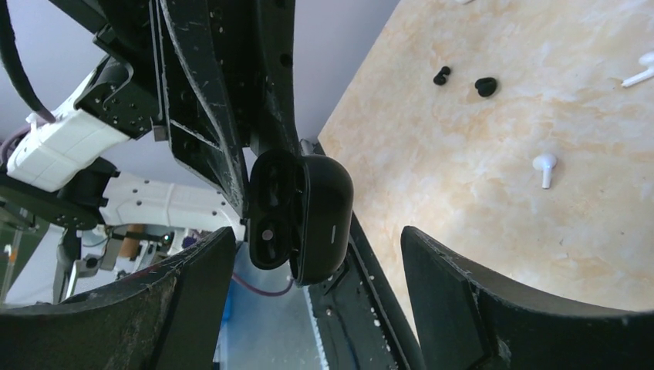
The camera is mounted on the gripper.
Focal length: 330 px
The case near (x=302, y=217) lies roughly 1 cm from the fingertips.
